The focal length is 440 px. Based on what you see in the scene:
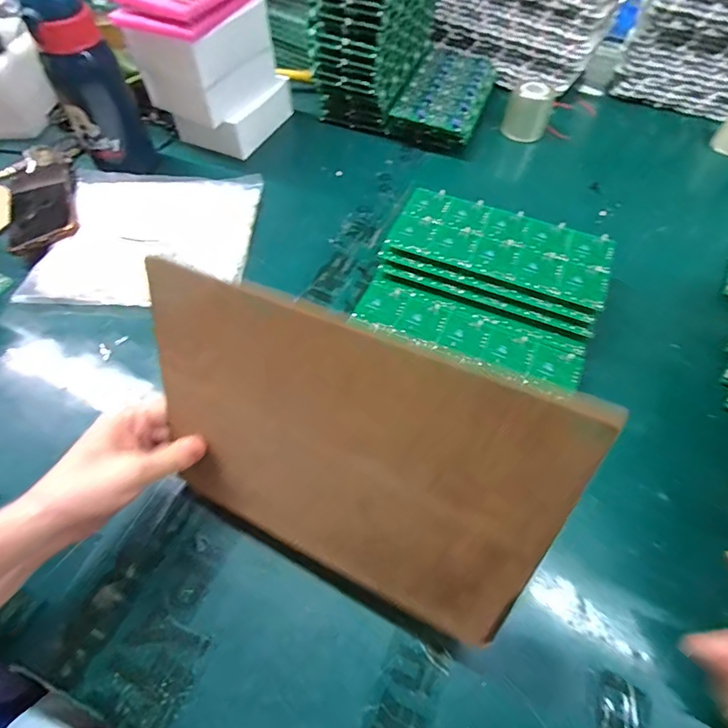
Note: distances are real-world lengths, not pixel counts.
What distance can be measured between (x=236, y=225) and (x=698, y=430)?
0.528m

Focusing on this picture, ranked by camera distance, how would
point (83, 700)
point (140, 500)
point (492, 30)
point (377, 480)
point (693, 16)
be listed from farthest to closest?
point (492, 30) > point (693, 16) > point (140, 500) > point (83, 700) > point (377, 480)

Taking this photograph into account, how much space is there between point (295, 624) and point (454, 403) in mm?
227

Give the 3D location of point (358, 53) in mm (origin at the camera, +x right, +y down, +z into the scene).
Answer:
(-7, -412, 579)

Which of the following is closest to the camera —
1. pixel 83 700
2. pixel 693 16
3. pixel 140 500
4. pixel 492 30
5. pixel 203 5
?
pixel 83 700

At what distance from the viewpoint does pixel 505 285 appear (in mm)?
439

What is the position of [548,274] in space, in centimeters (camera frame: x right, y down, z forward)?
(18.6, -9.0, 43.8)

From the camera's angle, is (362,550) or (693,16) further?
(693,16)

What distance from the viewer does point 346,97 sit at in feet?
2.118

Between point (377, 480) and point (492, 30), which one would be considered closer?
point (377, 480)

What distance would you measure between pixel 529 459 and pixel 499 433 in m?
0.018

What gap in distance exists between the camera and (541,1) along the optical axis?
646 mm

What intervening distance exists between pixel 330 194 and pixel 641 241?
39.6 cm

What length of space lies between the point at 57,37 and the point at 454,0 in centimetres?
57.7

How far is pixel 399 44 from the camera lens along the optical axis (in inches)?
23.84

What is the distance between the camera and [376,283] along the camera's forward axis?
471 millimetres

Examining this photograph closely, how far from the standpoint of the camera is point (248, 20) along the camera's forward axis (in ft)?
1.784

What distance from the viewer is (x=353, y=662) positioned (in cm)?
30.7

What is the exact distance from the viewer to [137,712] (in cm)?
28.8

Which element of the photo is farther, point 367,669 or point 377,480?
point 367,669

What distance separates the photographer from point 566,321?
432mm

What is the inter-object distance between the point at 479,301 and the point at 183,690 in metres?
0.404

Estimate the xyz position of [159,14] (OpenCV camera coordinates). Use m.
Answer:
(-0.219, -0.374, 0.467)
